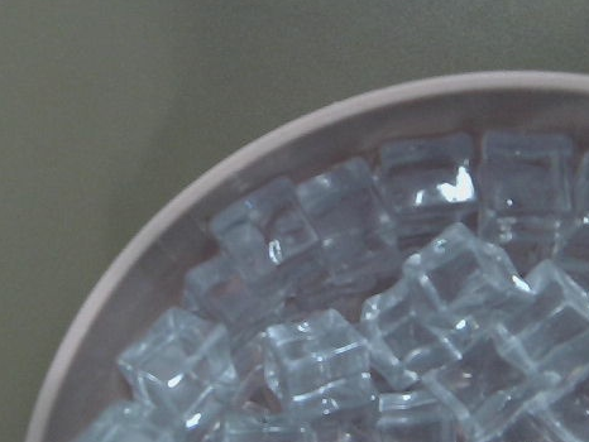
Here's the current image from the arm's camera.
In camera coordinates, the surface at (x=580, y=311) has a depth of 0.169 metres.
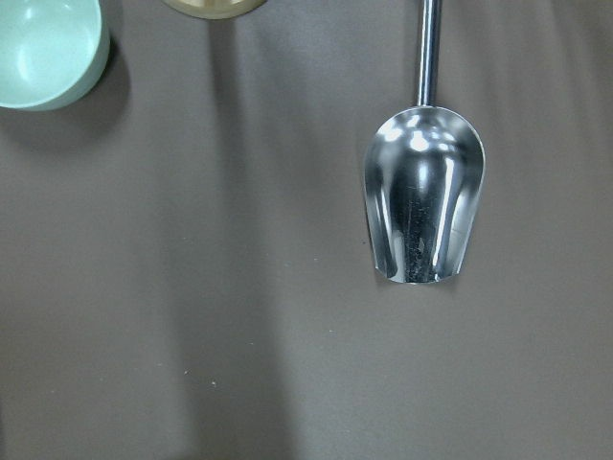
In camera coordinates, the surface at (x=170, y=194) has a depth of 0.402 metres.
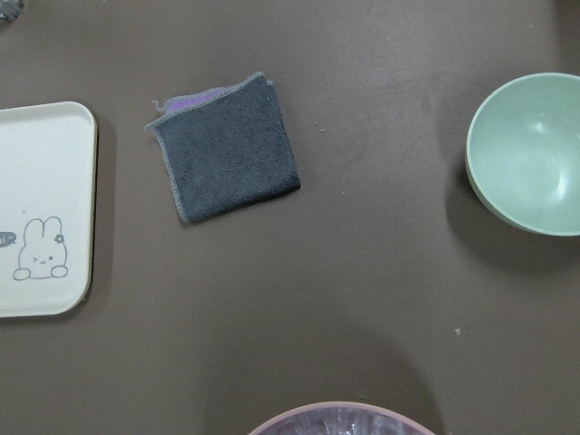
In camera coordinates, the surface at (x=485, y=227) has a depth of 0.373 metres.
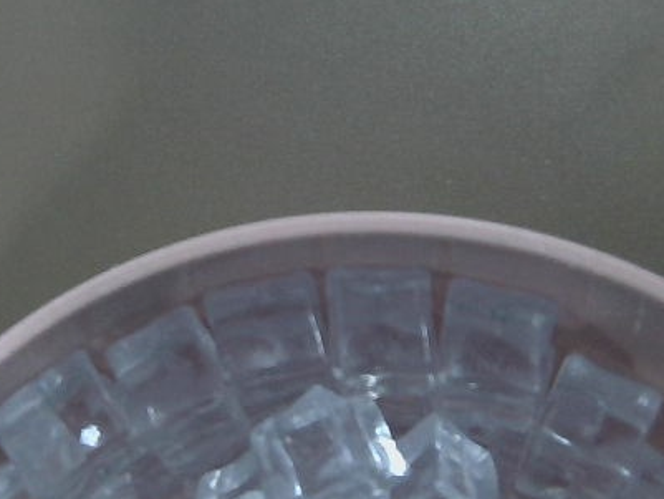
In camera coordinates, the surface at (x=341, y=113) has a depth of 0.222 metres.
